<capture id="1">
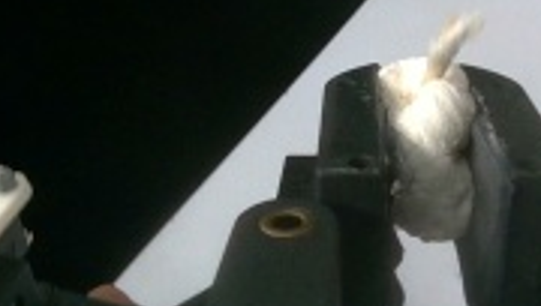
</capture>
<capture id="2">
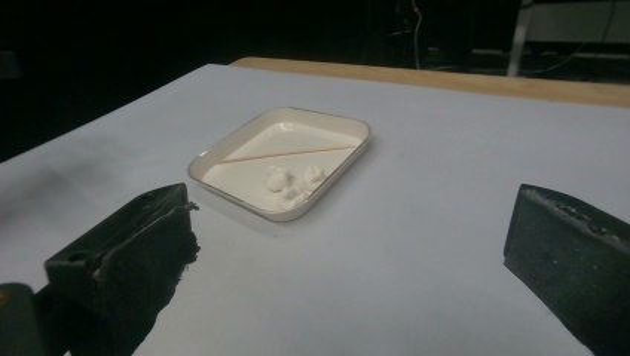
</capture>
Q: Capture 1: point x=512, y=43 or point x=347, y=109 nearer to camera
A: point x=347, y=109
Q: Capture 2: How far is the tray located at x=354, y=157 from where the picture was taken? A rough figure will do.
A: 30 cm
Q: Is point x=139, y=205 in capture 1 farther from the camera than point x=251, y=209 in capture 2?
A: yep
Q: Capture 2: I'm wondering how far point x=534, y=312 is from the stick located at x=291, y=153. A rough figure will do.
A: 24 cm
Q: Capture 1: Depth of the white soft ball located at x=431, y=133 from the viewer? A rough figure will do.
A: 9 cm
